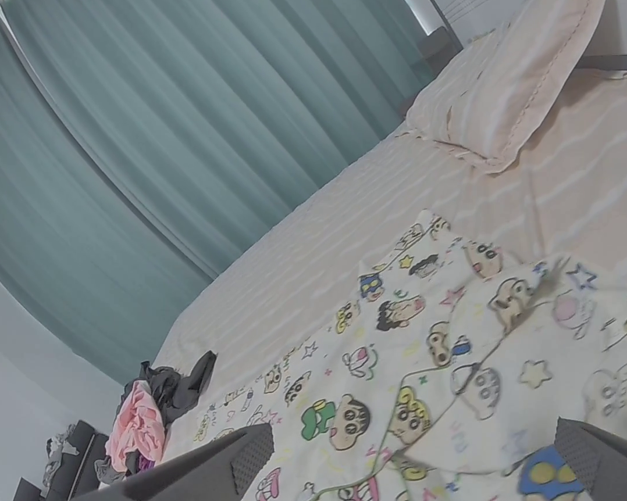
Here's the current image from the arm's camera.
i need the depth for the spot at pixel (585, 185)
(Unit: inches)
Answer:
Approximately 9.7 in
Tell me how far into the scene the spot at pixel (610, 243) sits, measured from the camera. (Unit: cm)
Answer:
Approximately 18.0 cm
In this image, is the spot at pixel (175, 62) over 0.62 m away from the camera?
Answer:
Yes
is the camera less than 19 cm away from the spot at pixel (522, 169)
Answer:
No
